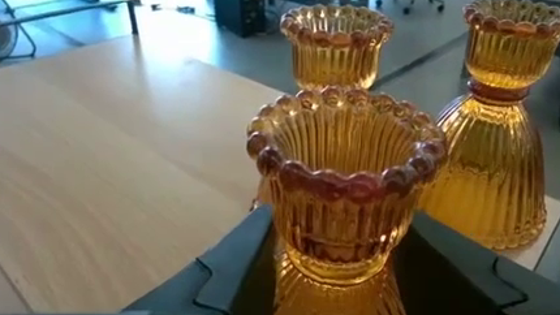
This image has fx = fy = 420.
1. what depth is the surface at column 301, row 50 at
Maybe 144 mm.
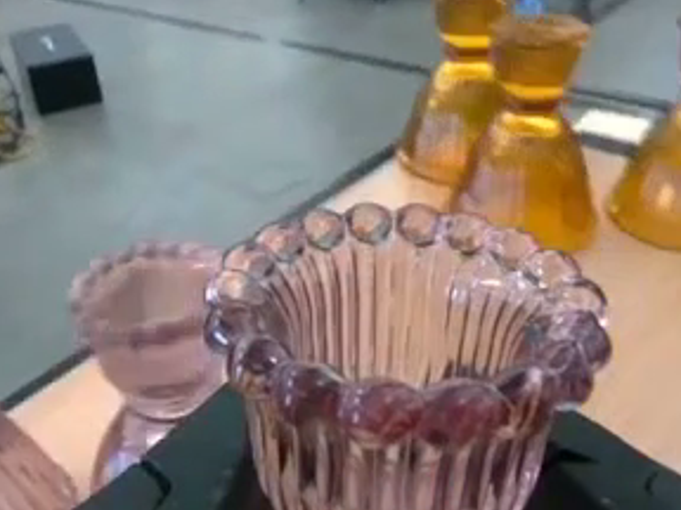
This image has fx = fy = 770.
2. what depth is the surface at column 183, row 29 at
Maybe 3907 mm.
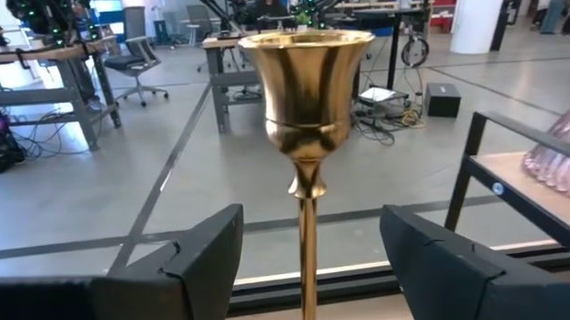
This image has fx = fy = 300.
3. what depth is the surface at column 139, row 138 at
Maybe 2857 mm.
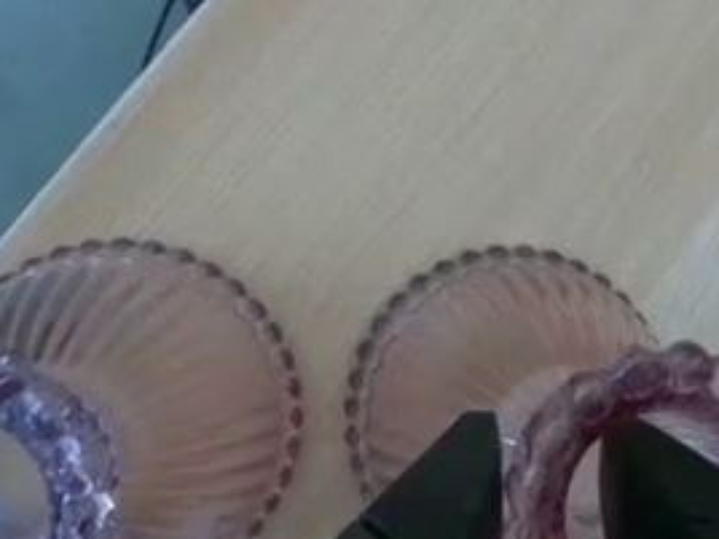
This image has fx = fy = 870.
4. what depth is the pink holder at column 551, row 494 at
Maybe 101 mm.
